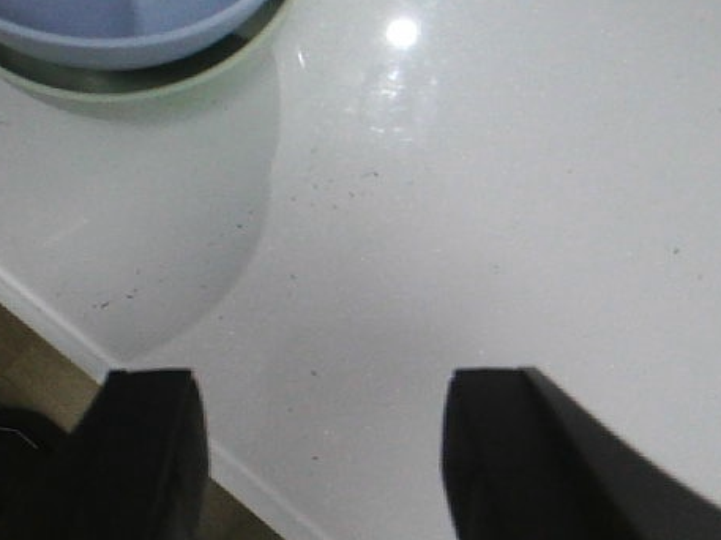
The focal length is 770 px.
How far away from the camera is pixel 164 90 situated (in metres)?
0.253

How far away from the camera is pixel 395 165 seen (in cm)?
31.4

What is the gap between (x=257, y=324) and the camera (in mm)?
292

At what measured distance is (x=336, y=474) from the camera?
283 millimetres

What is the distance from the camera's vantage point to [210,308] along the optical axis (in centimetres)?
29.2

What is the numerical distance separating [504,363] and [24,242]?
7.38 inches

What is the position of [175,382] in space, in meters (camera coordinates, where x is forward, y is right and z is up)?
(0.102, -0.024, -0.015)

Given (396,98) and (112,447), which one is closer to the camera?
(112,447)

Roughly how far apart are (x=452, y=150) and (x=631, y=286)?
0.284 feet

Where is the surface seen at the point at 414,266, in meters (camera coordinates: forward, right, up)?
(0.304, 0.021, 0.002)

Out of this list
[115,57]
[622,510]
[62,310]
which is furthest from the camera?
[62,310]

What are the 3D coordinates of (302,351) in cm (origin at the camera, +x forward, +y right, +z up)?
(29.2, -2.2, -3.0)

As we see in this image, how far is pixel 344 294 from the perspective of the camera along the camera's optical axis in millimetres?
298

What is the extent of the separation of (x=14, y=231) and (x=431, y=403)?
0.171 m

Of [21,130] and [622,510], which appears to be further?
[21,130]

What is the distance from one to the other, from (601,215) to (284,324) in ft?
0.438

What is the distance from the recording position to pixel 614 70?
0.335m

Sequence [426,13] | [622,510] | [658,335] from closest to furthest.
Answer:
[622,510] < [658,335] < [426,13]

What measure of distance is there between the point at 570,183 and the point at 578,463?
245mm

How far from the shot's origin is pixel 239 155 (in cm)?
30.8

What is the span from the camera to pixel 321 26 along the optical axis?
326mm

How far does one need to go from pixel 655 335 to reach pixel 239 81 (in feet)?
0.628

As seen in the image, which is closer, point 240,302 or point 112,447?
point 112,447
